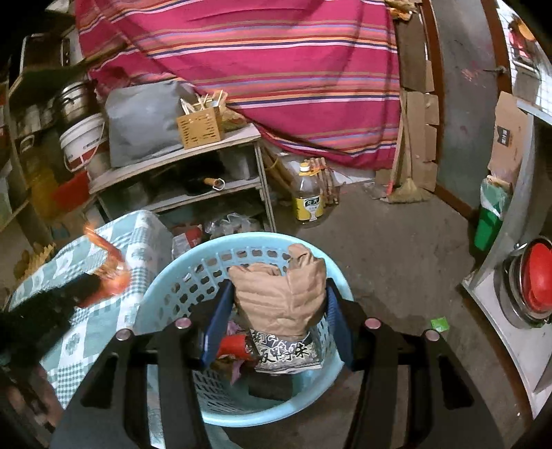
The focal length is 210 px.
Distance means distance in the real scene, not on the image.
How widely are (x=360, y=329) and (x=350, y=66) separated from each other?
4.232 feet

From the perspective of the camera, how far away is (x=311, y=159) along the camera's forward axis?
110.6cm

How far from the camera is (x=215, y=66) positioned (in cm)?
77.9

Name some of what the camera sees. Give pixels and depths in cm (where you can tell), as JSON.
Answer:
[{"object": "broom", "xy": [407, 193], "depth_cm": 119.4}, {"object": "red-lidded pot", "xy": [535, 276]}, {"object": "cluttered wooden shelf", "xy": [179, 162]}, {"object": "basket", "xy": [166, 294], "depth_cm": 25.2}, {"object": "crumpled brown paper bag", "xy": [283, 294], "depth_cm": 10.2}, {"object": "black-and-white printed packet", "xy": [286, 352], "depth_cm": 25.8}]

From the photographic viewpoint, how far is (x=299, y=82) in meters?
0.904

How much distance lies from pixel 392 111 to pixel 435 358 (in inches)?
58.84

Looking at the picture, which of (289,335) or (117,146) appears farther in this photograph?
(117,146)

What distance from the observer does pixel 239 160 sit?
0.806 meters

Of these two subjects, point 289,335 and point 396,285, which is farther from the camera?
point 396,285

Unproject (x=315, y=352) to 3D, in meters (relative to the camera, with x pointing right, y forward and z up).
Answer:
(0.054, 0.253, -0.173)

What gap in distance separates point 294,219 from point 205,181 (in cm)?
60.6

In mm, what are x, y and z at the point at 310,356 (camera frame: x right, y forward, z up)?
(46, 250, -177)

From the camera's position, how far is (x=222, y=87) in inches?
33.33

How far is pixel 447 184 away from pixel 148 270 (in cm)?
161.9

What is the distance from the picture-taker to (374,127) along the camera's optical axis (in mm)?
1125

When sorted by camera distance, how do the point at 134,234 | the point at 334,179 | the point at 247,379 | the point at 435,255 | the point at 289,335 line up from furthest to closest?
the point at 334,179 > the point at 435,255 > the point at 134,234 > the point at 247,379 > the point at 289,335

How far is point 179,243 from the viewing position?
929 millimetres

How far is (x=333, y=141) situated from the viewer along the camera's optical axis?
1.131 meters
